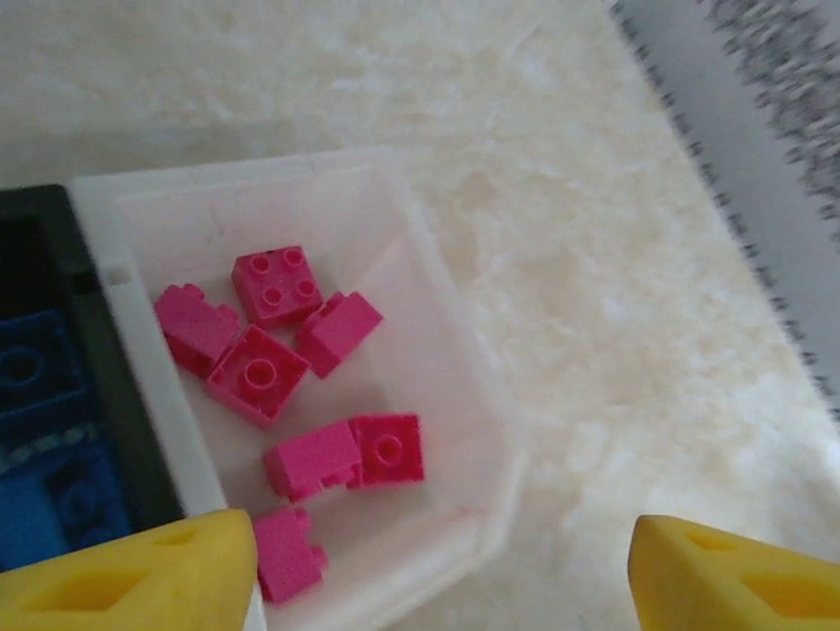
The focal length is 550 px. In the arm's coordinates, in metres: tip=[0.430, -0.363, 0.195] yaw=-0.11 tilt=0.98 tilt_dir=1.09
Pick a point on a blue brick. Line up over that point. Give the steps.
Blue brick: at (45, 391)
Going straight down, the gripper lands at: (266, 566)
Offset right in the image ≈ -0.082 m
Offset up in the image ≈ 0.051 m
Image right, in the arm's axes = (cos(yaw), sin(yaw)) = (cos(-0.11), sin(-0.11)) = (0.994, -0.110)
Image up, in the arm's axes = (-sin(yaw), cos(yaw)) = (0.110, 0.994)
Move = offset right × image right + offset up × image up = -0.082 × (0.994, -0.110) + 0.051 × (0.110, 0.994) = (-0.076, 0.060) m
Goal = tip + move = (0.430, -0.363) + (-0.076, 0.060) = (0.354, -0.303) m
Length of the move = √((-0.076)² + 0.060²) = 0.097 m
Lined up before moving (within 0.02 m)? 0.097 ≥ 0.02, so no
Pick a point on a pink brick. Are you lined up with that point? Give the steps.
Pink brick: at (317, 461)
Going straight down, the gripper lands at: (266, 566)
Offset right in the image ≈ 0.015 m
Offset up in the image ≈ 0.041 m
Image right, in the arm's axes = (cos(yaw), sin(yaw)) = (cos(-0.11), sin(-0.11)) = (0.994, -0.110)
Image up, in the arm's axes = (-sin(yaw), cos(yaw)) = (0.110, 0.994)
Move = offset right × image right + offset up × image up = 0.015 × (0.994, -0.110) + 0.041 × (0.110, 0.994) = (0.019, 0.039) m
Goal = tip + move = (0.430, -0.363) + (0.019, 0.039) = (0.449, -0.324) m
Length of the move = √(0.019² + 0.039²) = 0.043 m
Lined up (within 0.02 m)? 0.043 ≥ 0.02, so no
